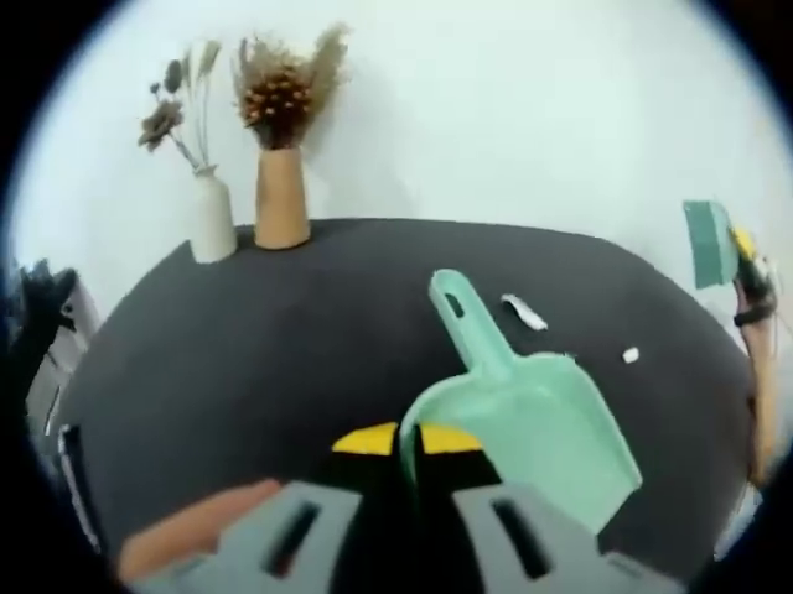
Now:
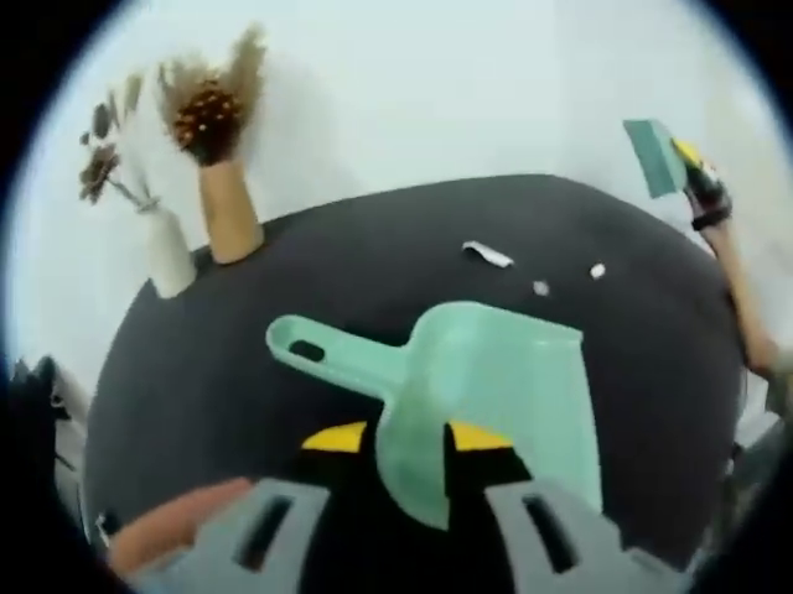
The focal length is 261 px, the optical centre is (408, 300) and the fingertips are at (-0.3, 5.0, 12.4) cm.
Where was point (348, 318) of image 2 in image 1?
[375, 337]
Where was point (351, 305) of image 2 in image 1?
[379, 326]
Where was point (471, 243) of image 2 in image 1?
[510, 296]
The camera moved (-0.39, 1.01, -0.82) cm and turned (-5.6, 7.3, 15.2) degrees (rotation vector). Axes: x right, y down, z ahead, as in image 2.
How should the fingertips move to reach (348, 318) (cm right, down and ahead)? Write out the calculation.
Same point in image 1: (375, 337)
Lens distortion: small
With the camera's turn undone = (375, 337) rotated by (5.6, -7.3, -15.2) degrees = (349, 324)
Parallax in y = 324 − 318 = 6 px, too small to triangulate
Depth ≈ 20.2 cm
Right of the camera = (x − centre x) × depth / focal length = (348 − 408) × 20.2 / 261 = -4.6 cm
Down from the camera = (y − centre y) × depth / focal length = (318 − 300) × 20.2 / 261 = 1.4 cm
From the fingertips = (right, down, depth) − fingertips = (-4.6, 1.4, 20.2) − (-0.3, 5.0, 12.4) = (-4.3, -3.6, 7.8) cm
Is that point where the fingertips would close? no
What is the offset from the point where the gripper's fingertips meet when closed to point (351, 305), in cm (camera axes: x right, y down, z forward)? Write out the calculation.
Same point in image 1: (379, 326)
Lens distortion: too large to triangulate
Depth ≈ 21.5 cm
Right of the camera = (x − centre x) × depth / focal length = (351 − 408) × 21.5 / 261 = -4.7 cm
Down from the camera = (y − centre y) × depth / focal length = (305 − 300) × 21.5 / 261 = 0.4 cm
From the fingertips = (right, down, depth) − fingertips = (-4.7, 0.4, 21.5) − (-0.3, 5.0, 12.4) = (-4.4, -4.6, 9.1) cm
Is that point where the fingertips would close? no
